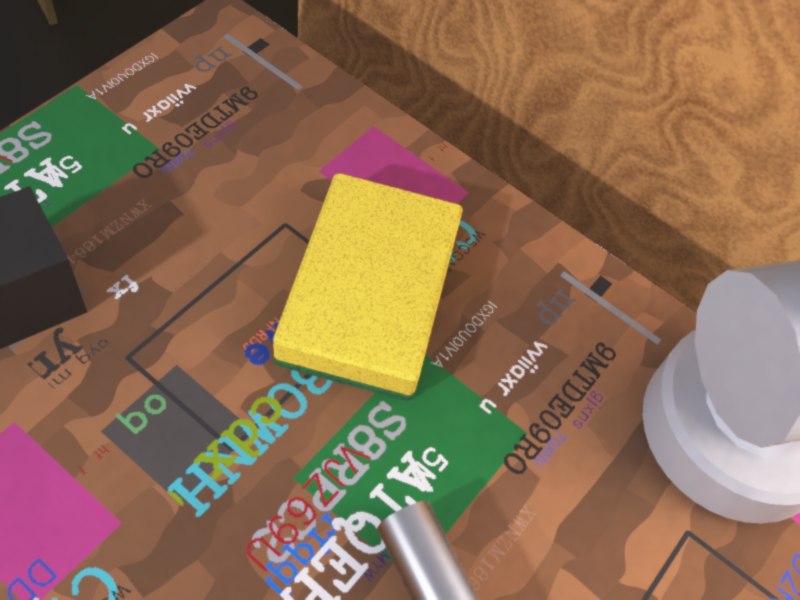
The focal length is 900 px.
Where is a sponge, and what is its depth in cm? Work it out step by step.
Position in the image: (368, 287)
Opposite edges: (300, 267), (437, 304)
Size in the image = sqrt((437 - 300)^2 + (304 - 267)^2) = 142 px
Physical size: about 7.2 cm
Distance = focal length * physical size / size in the image = 900 * 7.2 / 142 = 45.6 cm
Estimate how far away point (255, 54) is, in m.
0.568
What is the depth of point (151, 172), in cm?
51.0
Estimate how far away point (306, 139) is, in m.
0.536
